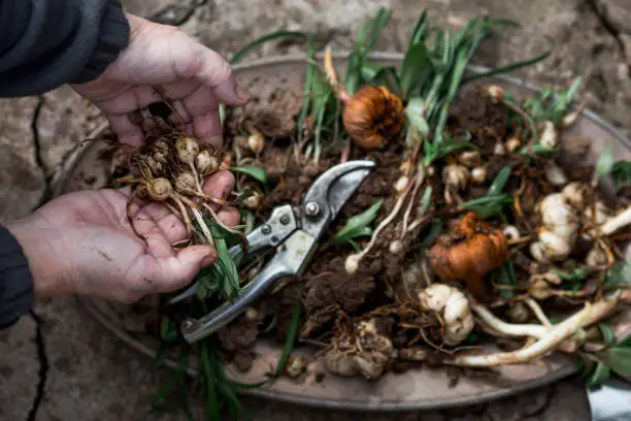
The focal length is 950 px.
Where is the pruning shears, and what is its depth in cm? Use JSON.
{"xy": [285, 240], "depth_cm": 74.1}
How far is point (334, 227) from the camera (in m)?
0.772
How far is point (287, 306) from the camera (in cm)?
76.5
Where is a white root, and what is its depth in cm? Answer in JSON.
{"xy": [537, 332], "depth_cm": 75.5}
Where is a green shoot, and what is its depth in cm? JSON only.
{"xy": [364, 50], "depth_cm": 81.6}
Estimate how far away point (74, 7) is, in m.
0.637
